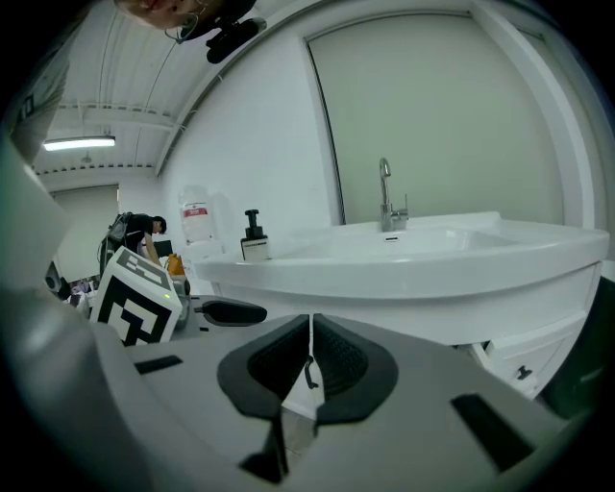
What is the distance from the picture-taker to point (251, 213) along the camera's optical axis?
13.81 inches

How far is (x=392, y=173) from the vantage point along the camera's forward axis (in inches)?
24.90

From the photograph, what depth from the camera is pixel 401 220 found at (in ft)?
1.614

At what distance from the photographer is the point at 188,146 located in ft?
4.420

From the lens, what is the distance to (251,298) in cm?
28.6

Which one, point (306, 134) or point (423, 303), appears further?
point (306, 134)

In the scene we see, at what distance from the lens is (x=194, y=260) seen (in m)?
0.912

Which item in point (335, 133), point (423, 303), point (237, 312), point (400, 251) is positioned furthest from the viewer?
point (335, 133)

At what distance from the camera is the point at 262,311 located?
19.5cm

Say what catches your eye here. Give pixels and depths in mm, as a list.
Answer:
- faucet (385,197): 498 mm

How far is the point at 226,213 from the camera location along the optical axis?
1074mm

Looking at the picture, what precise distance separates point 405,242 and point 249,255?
0.494 meters

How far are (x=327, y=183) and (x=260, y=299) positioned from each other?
1.979 feet

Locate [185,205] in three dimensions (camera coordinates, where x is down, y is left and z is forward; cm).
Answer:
(-31.0, 96.7, 91.1)

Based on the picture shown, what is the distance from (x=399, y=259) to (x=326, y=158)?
2.336 feet

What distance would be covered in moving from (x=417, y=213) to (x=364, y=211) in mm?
270

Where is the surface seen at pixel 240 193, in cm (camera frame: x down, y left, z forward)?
(-36.8, 49.6, 95.4)

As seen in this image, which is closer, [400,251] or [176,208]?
[400,251]
